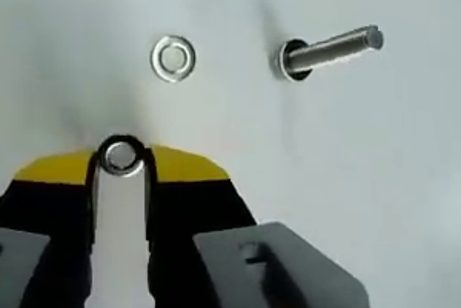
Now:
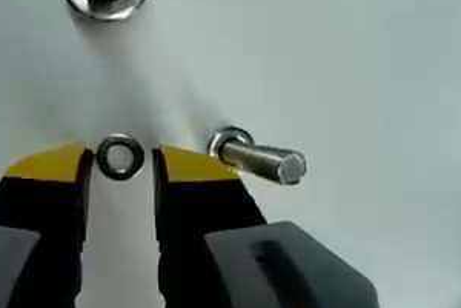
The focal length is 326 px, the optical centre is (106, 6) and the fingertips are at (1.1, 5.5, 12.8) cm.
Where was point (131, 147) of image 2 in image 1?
[186, 53]
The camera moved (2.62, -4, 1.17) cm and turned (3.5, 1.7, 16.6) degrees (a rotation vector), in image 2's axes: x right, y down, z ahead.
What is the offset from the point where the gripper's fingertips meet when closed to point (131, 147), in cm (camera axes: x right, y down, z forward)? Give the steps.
In image 1: (186, 53)
Lens distortion: too large to triangulate
Depth ≈ 12.8 cm
Right of the camera ≈ 1.0 cm
Down from the camera ≈ 5.9 cm
Offset = (right, down, depth) − fingertips = (1.0, 5.9, 12.8) − (1.1, 5.5, 12.8) = (-0.1, 0.4, 0.0) cm
Between the fingers? yes
